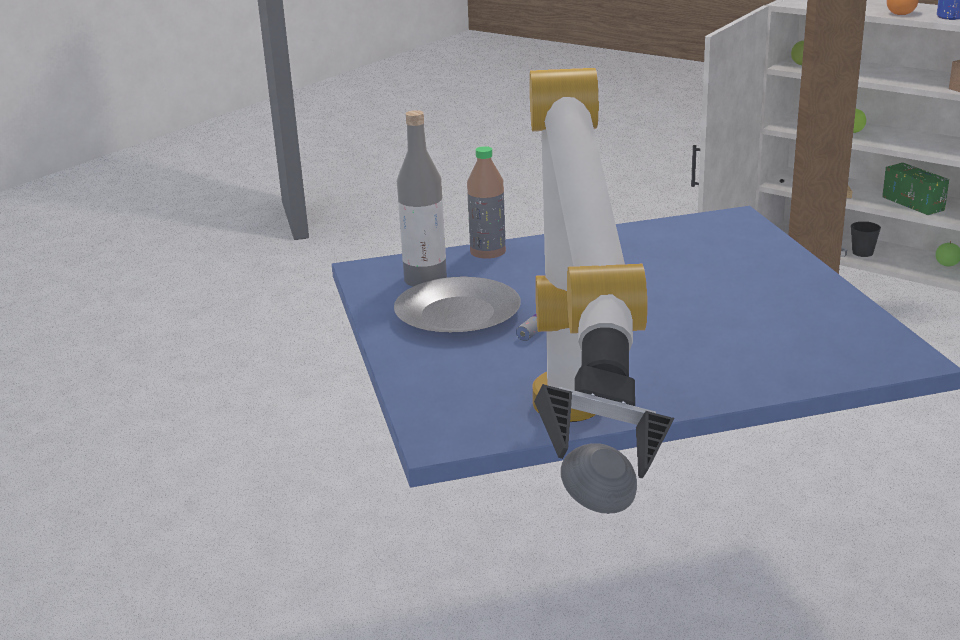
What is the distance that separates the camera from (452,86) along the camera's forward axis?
5489mm

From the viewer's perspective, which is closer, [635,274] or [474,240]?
[635,274]

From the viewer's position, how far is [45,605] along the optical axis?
233.6cm

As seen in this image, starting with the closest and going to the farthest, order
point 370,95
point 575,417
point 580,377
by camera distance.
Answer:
point 580,377 < point 575,417 < point 370,95

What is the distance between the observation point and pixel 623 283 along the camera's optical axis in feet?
4.435

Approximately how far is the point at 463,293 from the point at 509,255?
7.40 inches

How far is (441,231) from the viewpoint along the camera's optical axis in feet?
6.801

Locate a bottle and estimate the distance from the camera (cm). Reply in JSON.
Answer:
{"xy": [486, 207], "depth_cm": 215.4}

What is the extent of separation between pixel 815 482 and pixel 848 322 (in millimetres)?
778

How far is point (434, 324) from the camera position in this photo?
77.16 inches

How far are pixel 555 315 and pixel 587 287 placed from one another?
0.267 metres

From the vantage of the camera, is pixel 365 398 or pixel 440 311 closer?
pixel 440 311

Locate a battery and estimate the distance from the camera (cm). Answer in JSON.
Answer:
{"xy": [527, 329], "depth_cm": 189.0}

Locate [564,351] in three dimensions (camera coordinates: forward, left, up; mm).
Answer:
(1653, -116, -43)

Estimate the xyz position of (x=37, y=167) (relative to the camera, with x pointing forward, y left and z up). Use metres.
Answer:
(4.567, 1.674, 0.577)

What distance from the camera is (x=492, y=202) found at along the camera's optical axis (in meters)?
2.152

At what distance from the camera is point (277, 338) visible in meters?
3.310

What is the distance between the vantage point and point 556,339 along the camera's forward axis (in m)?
1.650

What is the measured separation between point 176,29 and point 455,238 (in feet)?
5.931
